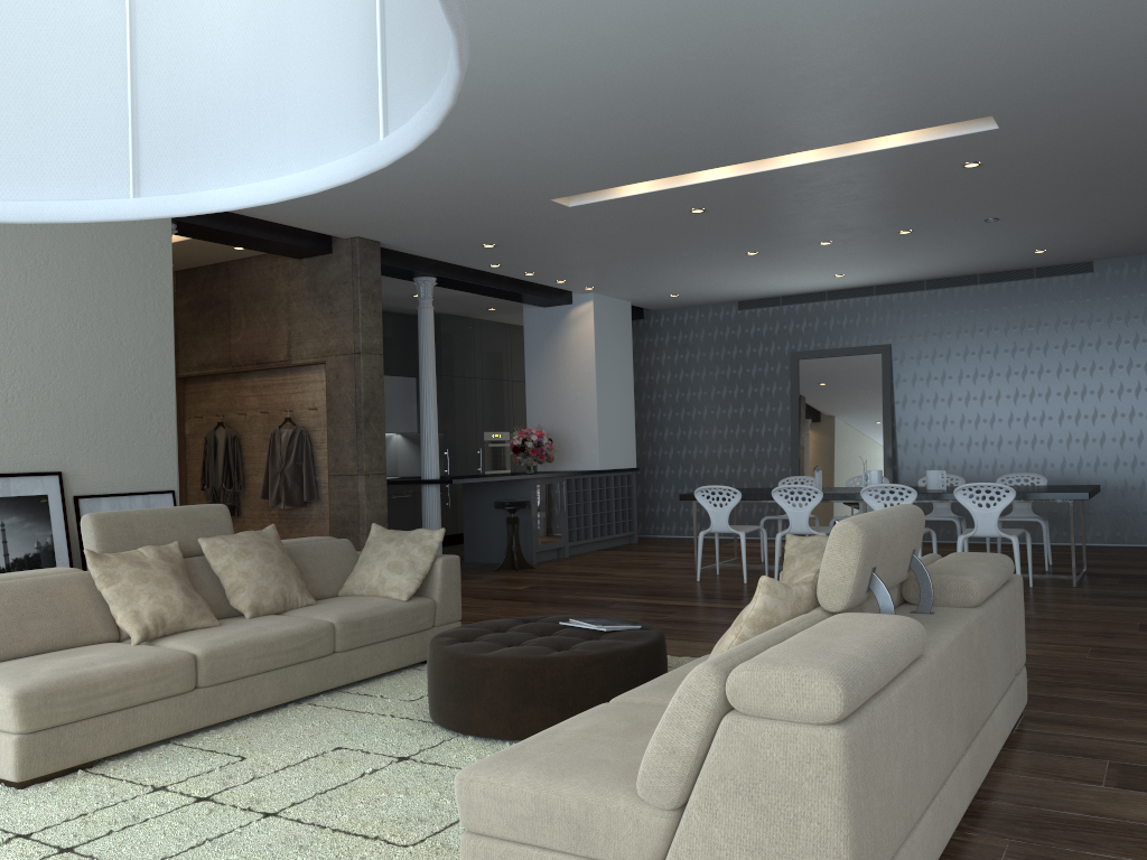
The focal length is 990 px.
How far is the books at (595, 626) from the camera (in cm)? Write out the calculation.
Edge pixels: (558, 622), (640, 629)
True size ≈ 37.0 cm
Apparent size = sqrt((640 - 558)^2 + (629 - 622)^2) = 82 px
Depth = focal length * true size / apparent size = 990 * 37.0 / 82 = 446.7 cm
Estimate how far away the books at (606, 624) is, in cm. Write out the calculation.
Edge pixels: (561, 623), (639, 624)
True size ≈ 35.2 cm
Apparent size = sqrt((639 - 561)^2 + (624 - 623)^2) = 78 px
Depth = focal length * true size / apparent size = 990 * 35.2 / 78 = 446.8 cm
